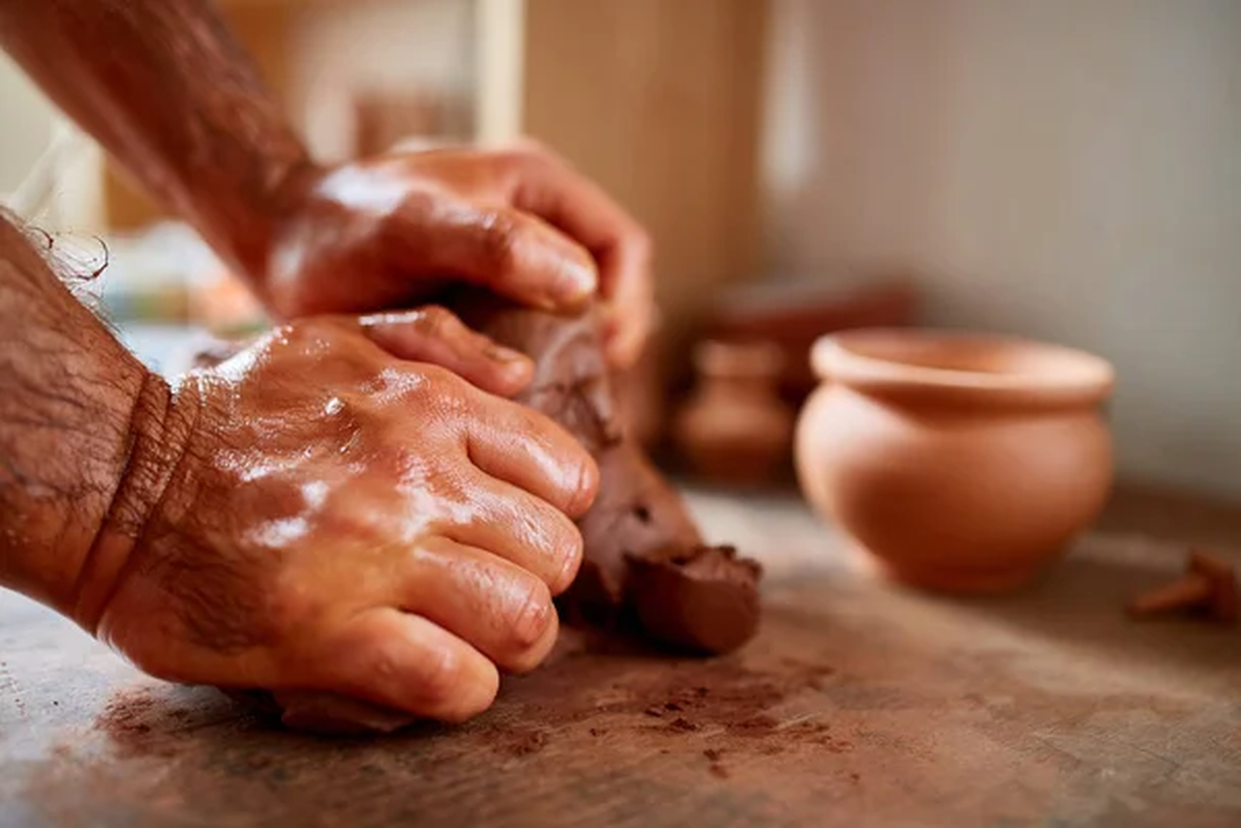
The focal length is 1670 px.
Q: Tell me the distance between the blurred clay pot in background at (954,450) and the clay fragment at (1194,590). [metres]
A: 0.11 m
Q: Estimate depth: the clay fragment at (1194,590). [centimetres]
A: 63 cm
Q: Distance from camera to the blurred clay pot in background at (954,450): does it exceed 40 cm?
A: yes
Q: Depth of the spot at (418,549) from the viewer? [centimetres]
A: 49 cm
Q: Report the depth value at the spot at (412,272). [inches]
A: 23 in
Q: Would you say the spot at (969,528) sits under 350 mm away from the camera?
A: no
